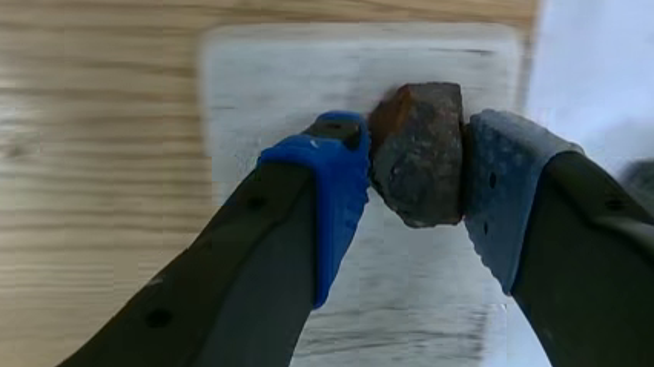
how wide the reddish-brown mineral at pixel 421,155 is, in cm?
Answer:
2.0 cm
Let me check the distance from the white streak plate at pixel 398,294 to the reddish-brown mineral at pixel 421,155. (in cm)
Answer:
3.2 cm
